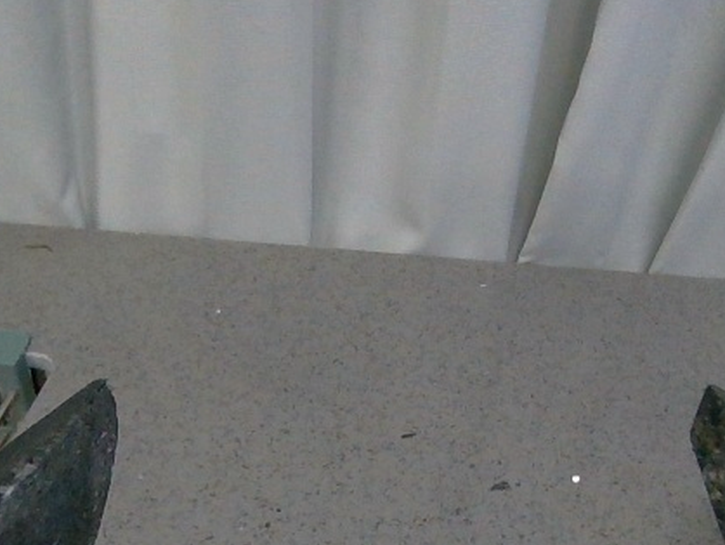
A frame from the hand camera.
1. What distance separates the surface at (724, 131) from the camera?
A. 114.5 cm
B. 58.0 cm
B
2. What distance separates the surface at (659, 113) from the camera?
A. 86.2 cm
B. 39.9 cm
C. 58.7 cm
C
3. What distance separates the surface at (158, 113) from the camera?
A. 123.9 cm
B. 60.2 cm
B
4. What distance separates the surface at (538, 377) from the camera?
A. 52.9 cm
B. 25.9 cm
A
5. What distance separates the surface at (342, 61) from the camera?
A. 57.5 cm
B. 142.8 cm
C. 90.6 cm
A
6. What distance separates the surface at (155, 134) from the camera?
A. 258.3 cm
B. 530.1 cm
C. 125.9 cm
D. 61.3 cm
D
